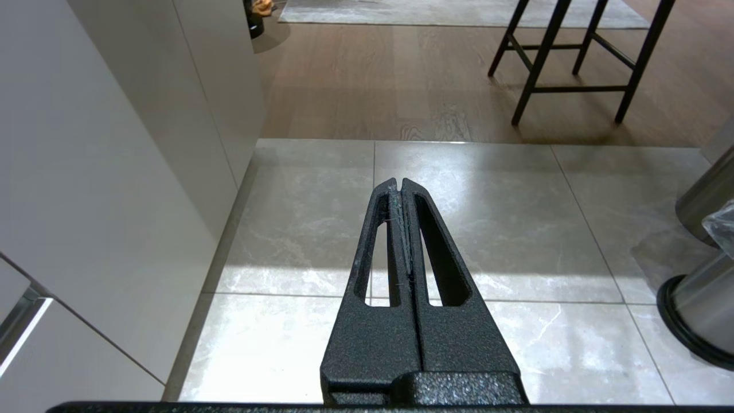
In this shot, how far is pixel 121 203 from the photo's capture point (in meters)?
0.538

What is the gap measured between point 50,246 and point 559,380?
3.011 ft

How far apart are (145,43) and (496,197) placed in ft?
3.213

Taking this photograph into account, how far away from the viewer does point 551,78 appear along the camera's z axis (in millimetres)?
1713

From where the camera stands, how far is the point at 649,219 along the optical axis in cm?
109.7

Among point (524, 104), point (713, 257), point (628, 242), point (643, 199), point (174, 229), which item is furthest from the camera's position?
point (524, 104)

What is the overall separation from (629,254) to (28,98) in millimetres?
1261

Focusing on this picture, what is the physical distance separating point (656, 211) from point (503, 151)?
49.1 centimetres

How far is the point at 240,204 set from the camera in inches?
45.22

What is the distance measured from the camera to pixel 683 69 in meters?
1.737

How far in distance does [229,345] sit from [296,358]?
0.156 m

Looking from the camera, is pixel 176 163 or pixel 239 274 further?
pixel 239 274

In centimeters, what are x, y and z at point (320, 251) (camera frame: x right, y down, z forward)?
(-12.7, 10.9, 102.9)

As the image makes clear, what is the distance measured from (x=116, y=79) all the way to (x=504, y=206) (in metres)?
1.005

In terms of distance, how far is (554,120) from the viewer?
147.6cm

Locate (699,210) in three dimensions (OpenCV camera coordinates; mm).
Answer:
(915, -4, 1018)

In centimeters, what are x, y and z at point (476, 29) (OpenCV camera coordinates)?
(63.0, -104.2, 213.2)

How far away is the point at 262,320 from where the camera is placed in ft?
2.884

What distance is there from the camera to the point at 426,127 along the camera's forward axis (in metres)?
1.472

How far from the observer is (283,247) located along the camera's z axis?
3.396 ft

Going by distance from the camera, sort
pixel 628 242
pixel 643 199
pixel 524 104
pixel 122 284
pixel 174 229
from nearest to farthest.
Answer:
1. pixel 122 284
2. pixel 174 229
3. pixel 628 242
4. pixel 643 199
5. pixel 524 104

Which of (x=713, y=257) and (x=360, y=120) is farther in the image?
(x=360, y=120)

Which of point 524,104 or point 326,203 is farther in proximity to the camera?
point 524,104
